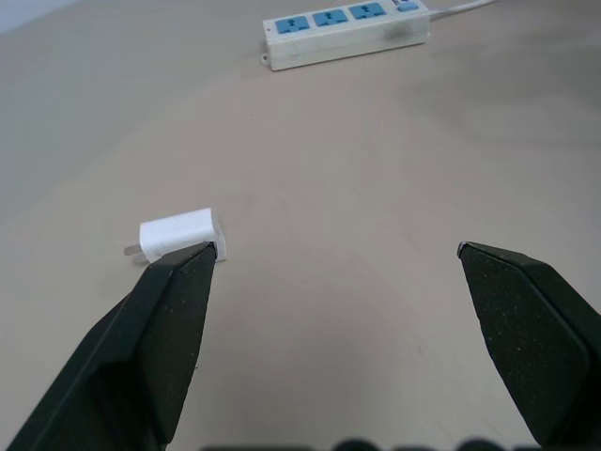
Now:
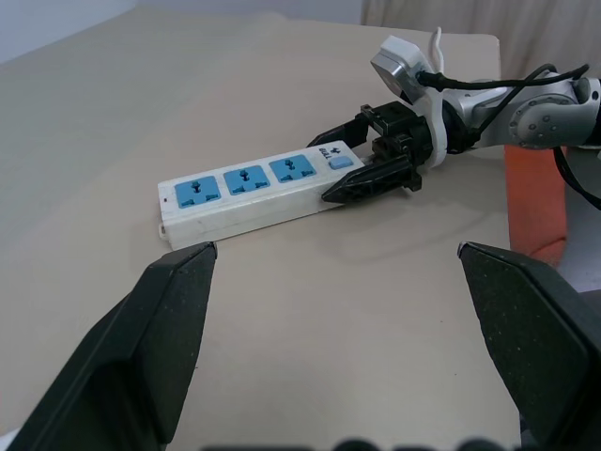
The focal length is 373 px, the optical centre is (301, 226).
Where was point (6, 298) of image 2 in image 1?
[173, 149]
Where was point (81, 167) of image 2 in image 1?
[235, 51]
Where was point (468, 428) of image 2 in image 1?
hidden
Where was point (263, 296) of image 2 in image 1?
[386, 187]
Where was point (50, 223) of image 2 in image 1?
[207, 95]
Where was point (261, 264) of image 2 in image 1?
[389, 159]
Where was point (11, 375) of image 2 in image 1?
[176, 205]
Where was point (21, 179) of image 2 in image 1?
[186, 56]
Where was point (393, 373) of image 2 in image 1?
hidden
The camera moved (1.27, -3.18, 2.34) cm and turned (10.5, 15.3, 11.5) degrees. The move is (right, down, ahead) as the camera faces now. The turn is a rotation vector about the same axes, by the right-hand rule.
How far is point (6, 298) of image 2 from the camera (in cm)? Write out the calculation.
Same point in image 1: (173, 149)
Lens distortion: too large to triangulate
Depth ≈ 26.2 cm
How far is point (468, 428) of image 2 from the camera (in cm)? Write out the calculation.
Same point in image 1: hidden, so can't triangulate
Depth ≈ 19.7 cm
